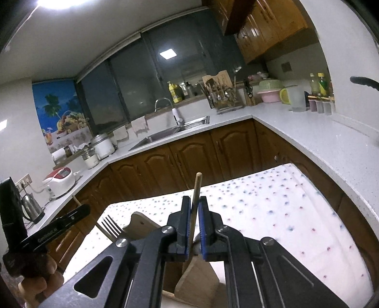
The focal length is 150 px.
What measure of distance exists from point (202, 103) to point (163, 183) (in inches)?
36.95

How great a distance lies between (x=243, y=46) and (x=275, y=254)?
173.9cm

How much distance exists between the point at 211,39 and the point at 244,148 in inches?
55.28

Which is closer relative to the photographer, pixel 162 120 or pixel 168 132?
pixel 168 132

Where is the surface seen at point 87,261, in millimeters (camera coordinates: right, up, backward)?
(-323, -329, -287)

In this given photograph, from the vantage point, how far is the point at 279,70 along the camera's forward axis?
1.175 m

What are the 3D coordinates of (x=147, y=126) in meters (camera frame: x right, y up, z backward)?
(-0.512, 0.337, -1.753)

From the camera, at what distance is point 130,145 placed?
5.453ft

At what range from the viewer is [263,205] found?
31.7cm

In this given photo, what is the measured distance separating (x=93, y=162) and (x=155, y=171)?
765mm

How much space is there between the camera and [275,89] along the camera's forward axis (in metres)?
1.123

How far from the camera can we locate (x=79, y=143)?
5.576ft

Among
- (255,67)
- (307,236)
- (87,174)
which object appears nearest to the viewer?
(307,236)

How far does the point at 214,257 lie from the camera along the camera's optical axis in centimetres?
6.2

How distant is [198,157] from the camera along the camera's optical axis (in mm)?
1227

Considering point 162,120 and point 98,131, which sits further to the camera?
point 98,131

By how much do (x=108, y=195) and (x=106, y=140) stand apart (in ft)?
2.335

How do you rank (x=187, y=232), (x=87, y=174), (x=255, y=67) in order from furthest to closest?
(x=255, y=67), (x=87, y=174), (x=187, y=232)

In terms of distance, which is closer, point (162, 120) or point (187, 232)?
point (187, 232)

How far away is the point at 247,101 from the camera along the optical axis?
4.526 ft

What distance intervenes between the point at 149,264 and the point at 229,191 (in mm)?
405

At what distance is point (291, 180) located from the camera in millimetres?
344

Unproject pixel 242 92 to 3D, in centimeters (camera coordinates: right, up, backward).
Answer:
(54.0, 64.3, -138.5)
